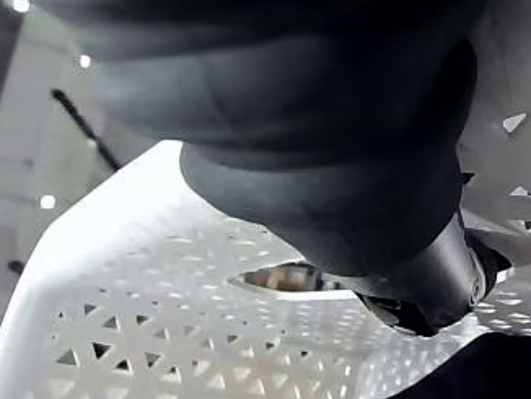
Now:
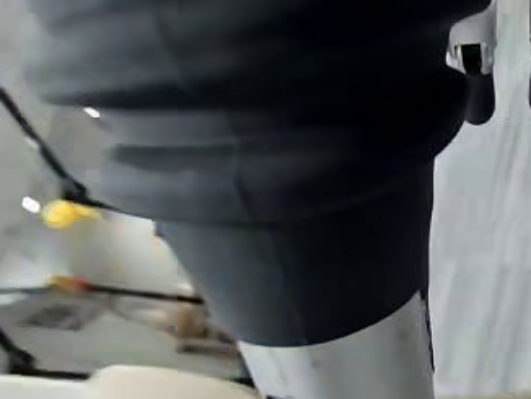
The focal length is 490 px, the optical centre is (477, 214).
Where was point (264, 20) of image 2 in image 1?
on the gripper
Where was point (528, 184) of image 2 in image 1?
out of view
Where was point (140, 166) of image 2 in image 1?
on the gripper
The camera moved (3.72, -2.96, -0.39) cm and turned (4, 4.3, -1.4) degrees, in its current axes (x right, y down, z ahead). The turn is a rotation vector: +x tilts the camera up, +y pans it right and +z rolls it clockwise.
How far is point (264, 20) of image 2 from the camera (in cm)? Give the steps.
Same point in image 1: it moves with the camera, so can't triangulate
Estimated depth ≈ 4.5 cm
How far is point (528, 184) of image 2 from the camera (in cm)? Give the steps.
Same point in image 1: out of view, so can't triangulate
Estimated depth ≈ 130.4 cm
